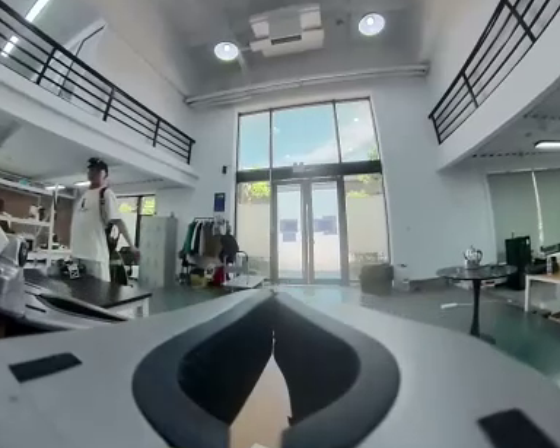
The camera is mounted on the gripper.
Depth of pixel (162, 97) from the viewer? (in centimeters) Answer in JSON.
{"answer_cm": 396}
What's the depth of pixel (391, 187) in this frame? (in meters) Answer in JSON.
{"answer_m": 4.02}
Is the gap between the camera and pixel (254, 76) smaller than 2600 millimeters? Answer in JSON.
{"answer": false}
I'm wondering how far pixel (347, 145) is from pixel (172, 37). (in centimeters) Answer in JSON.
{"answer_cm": 472}
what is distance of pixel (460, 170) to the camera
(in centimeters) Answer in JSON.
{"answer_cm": 367}
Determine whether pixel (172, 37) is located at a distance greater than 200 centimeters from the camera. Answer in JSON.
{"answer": true}
